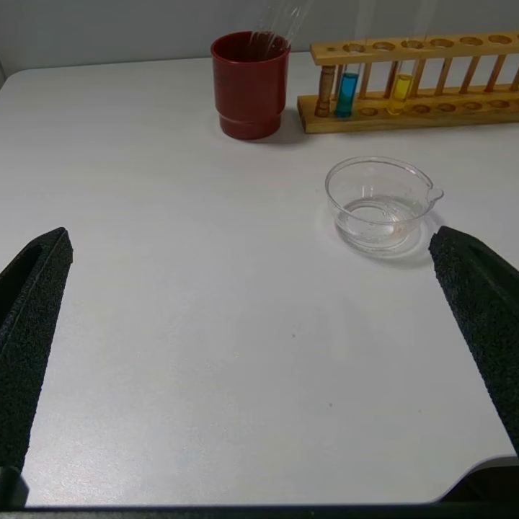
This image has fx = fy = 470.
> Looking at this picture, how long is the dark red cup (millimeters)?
Roughly 113 mm.
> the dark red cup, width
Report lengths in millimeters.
Roughly 73 mm.
